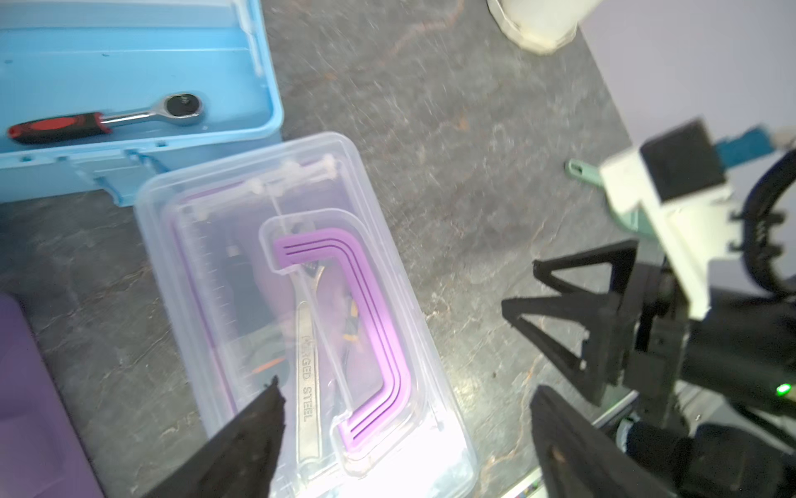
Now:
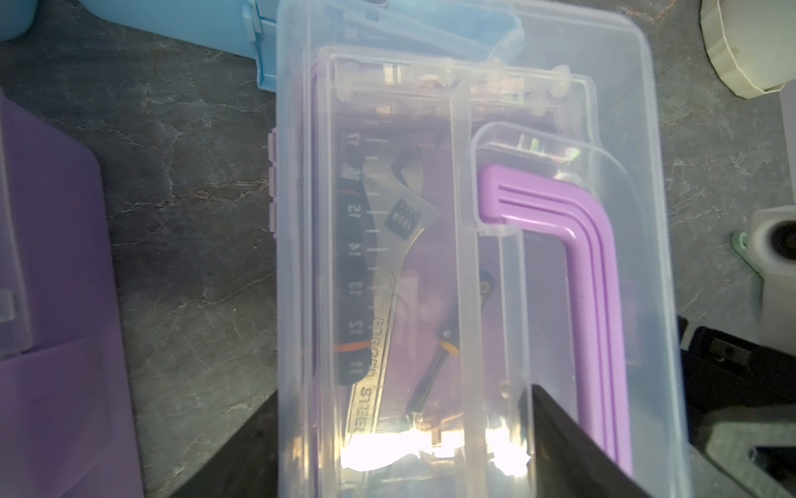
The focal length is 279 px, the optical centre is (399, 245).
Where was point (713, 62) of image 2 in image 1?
[508, 36]
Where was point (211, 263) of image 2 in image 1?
[120, 339]
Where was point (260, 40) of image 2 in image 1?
[102, 180]
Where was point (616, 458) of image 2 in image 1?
moved
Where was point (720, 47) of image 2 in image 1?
[507, 26]
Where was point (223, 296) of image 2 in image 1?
[135, 359]
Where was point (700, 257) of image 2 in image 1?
[538, 192]
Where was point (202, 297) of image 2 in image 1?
[120, 365]
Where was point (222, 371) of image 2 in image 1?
[149, 410]
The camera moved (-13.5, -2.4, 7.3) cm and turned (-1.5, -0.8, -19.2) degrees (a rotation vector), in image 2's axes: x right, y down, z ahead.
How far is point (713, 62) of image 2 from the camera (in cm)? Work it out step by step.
In image 1: (508, 36)
Lens distortion: small, but non-square pixels can throw off triangulation
Depth by eye ≈ 36.7 cm
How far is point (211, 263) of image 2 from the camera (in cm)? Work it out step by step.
In image 1: (120, 339)
Lens distortion: small
Without the rotation = (120, 339) rotated by (1.5, 0.8, 19.2) degrees = (115, 236)
Parallax in x = 115 − 211 = -96 px
Pixels from centre = 115 − 399 = -284 px
Depth = (focal length × move right − pixels from centre × move ahead) / parallax = (279 × (-13.5) − (-284) × 7.3) / (-96) = (-3766.5 − (-2073.2)) / (-96) = -1693.3 / (-96) = 17.6 cm
